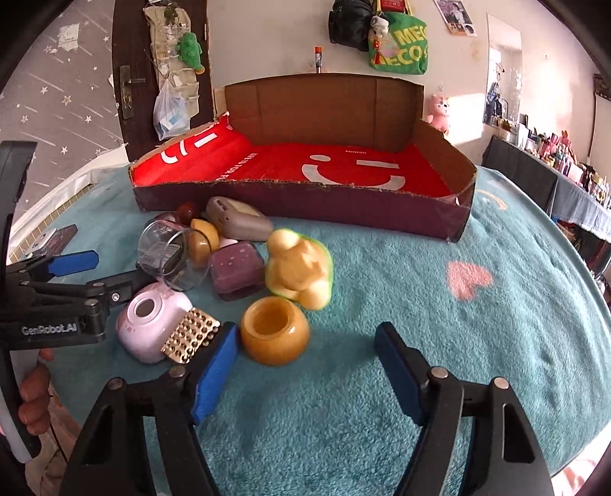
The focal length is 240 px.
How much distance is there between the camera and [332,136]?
1.223 ft

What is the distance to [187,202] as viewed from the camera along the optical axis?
0.214 metres

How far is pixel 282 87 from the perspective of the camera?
0.325m

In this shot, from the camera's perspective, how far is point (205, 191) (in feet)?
0.638

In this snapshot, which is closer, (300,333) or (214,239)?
(300,333)

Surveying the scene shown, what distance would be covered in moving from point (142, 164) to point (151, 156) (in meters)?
0.022

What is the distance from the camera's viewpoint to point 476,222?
0.684ft

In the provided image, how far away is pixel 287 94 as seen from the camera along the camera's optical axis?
33.2cm

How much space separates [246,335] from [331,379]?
0.156 ft

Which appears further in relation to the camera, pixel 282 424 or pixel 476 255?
pixel 476 255

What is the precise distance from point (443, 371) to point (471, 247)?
159 mm

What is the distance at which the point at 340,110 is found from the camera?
33.6cm

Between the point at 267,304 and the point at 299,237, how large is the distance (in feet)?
0.130

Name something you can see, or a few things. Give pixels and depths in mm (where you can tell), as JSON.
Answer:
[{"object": "yellow-green toy", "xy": [300, 269], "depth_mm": 116}, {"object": "amber pot", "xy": [273, 336], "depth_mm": 107}, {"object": "red-lined cardboard box", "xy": [306, 198], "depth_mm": 184}, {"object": "pink heart", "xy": [468, 279], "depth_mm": 150}, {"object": "clear glass", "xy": [170, 256]}, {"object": "purple block", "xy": [237, 271], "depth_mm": 139}]

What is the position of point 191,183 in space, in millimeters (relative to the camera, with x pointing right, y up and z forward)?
(-106, 75, 189)

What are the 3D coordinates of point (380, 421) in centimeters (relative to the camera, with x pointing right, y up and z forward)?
(3.4, -7.3, 8.7)

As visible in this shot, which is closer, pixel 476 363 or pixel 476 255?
pixel 476 363

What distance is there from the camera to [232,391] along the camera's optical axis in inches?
3.94
